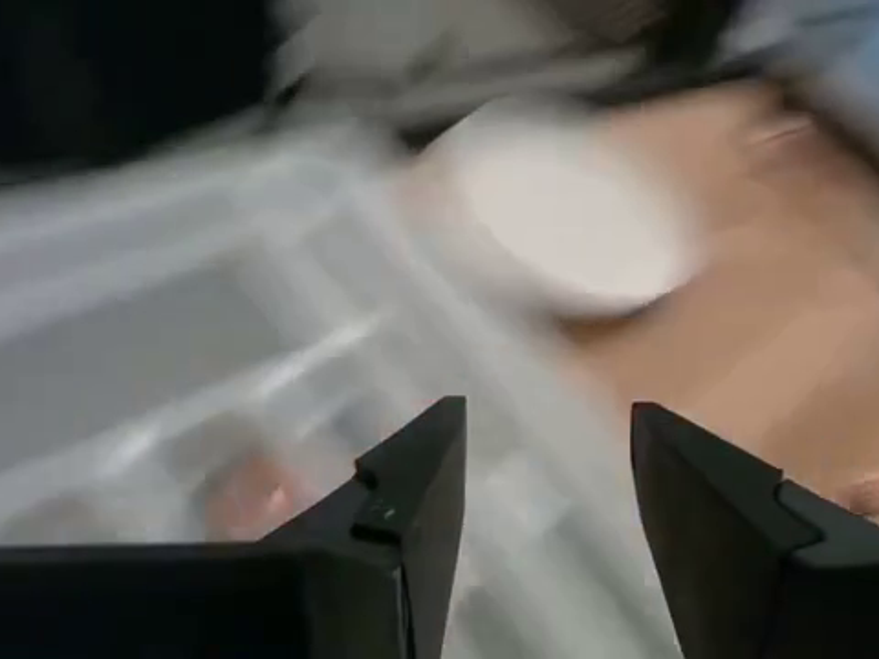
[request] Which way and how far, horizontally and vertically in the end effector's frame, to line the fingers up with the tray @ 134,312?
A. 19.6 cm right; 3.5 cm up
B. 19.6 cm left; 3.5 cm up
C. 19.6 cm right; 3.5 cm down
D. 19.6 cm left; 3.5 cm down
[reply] D. 19.6 cm left; 3.5 cm down
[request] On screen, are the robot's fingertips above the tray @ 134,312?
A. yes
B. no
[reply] B. no
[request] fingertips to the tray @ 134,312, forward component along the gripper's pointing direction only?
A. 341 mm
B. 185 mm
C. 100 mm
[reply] B. 185 mm
